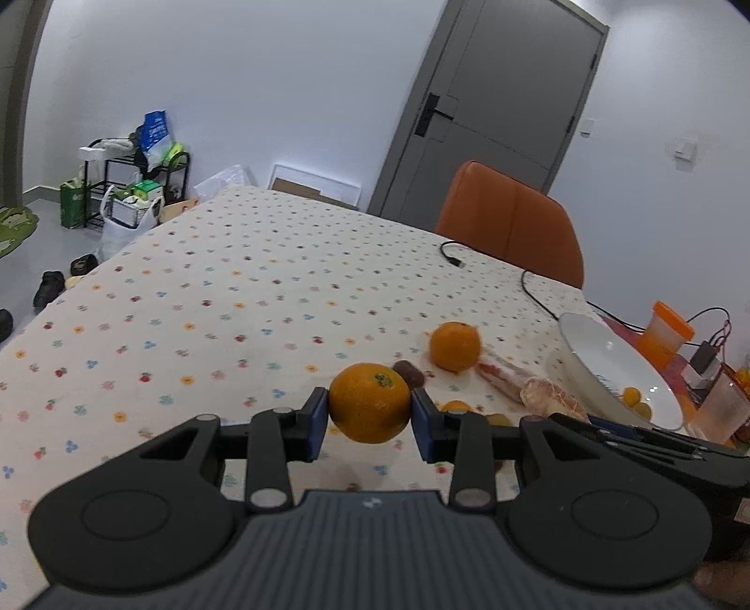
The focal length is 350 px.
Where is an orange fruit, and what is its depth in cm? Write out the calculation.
Position in the image: (368, 397)
Opposite edges: (367, 443), (371, 363)
Span in the image = √((371 - 367)² + (443 - 363)²) = 80 px
Physical span ≈ 3.3 cm
Depth = focal length · physical span / span in the image = 350 · 3.3 / 80 = 14.4 cm
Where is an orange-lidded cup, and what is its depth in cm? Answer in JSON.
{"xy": [668, 331], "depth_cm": 44.2}
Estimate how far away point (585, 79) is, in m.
1.322
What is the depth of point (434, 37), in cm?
127.4
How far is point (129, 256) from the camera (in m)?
0.251
